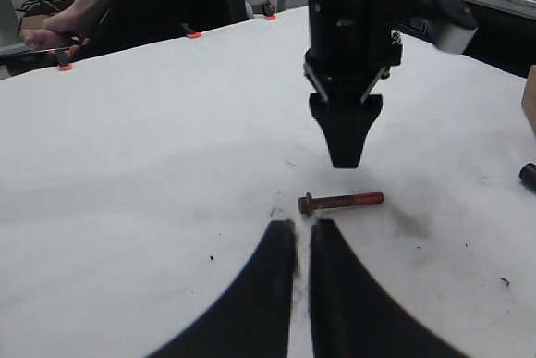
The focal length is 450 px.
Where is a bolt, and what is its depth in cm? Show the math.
Pixel: (309, 205)
Opposite edges: (298, 204), (373, 204)
Size in pixels = 373 − 298 = 75 px
Real size ≈ 6.5 cm
Depth = focal length × real size / size in pixels = 450 × 6.5 / 75 = 39.0 cm
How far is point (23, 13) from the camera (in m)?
2.482
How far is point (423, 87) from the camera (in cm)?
56.9
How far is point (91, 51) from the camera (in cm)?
81.9
